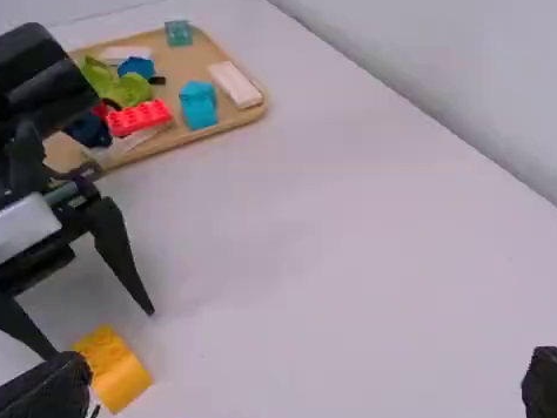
Question: What's the camera depth reading for the tan wooden tray at (241, 122)? Measure in centimetres. Reply in plain English.
Answer: The tan wooden tray at (241, 122) sits about 52.3 cm away.

Question: How much distance separates the camera from point (185, 56)? Measure in centimetres. Reply in plain English.
Answer: Maybe 64.2 cm.

Question: Depth estimate for the studded red brick at (140, 120), please. Measure in centimetres. Reply in plain English.
Answer: 49.7 cm, roughly.

Question: Tell me the distance between point (132, 76) and the tan wooden tray at (241, 122). Measure in centimetres. Reply in plain English.
Answer: Just about 14.6 cm.

Question: Okay, point (188, 75) versus point (440, 133): which one's closer to the camera? Reply in plain English.
Answer: I'd say point (440, 133).

Question: Point (336, 114) vs point (220, 15), which is nearer the lens? Reply in plain English.
Answer: I'd say point (336, 114).

Question: Please tell me the depth of point (40, 86) as seen from the camera. Measure in centimetres. Reply in plain English.
Answer: It's 32.3 cm away.

